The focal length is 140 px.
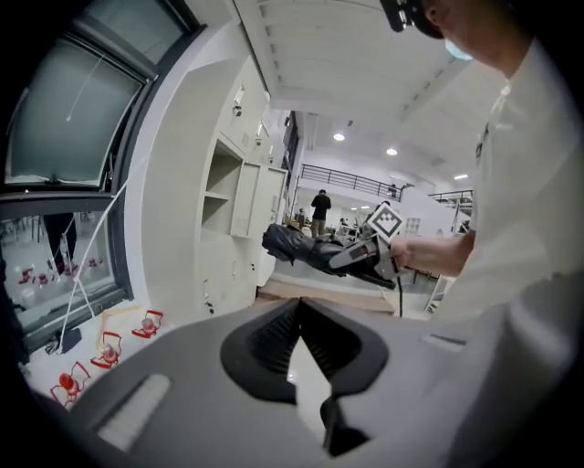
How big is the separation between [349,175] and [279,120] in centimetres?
436.2

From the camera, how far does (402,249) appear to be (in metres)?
0.248

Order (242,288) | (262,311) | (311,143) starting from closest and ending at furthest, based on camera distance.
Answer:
(262,311)
(242,288)
(311,143)

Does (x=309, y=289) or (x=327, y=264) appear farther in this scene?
(x=309, y=289)

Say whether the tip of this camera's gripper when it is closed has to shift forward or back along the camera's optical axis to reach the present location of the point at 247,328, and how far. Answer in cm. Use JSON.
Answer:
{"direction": "back", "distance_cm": 4.7}

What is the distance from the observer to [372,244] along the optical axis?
27.2 cm

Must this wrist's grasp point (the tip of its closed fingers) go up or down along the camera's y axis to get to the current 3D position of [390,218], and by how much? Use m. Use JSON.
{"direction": "up", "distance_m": 0.084}

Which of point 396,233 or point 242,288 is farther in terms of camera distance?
point 242,288

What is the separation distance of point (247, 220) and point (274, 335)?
723mm

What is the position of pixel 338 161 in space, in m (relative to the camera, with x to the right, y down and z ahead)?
(1.996, -3.159, 5.468)

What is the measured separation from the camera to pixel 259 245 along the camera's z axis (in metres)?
1.248

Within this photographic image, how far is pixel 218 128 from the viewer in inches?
16.25

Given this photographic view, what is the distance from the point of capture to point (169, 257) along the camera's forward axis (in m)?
0.476

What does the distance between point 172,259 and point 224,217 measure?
35.6 cm

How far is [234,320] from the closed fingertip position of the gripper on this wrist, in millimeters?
58

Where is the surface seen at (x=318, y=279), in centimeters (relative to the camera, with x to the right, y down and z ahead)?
(37.2, 67.0, 193.1)

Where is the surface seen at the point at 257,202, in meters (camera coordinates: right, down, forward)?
(-0.197, -0.171, 0.738)

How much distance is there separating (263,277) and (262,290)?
0.619 feet

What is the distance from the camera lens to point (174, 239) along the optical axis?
46.2cm

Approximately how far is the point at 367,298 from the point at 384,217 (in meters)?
1.891

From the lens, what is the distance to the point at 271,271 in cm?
180.0

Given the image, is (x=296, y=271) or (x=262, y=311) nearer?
(x=262, y=311)

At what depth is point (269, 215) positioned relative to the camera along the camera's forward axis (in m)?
0.775

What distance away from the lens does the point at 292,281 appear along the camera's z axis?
6.009 ft

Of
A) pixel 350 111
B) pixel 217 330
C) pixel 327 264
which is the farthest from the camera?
pixel 350 111

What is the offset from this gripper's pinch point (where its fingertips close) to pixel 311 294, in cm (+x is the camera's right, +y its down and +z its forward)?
(21.9, 71.5, 151.5)

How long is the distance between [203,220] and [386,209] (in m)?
0.892
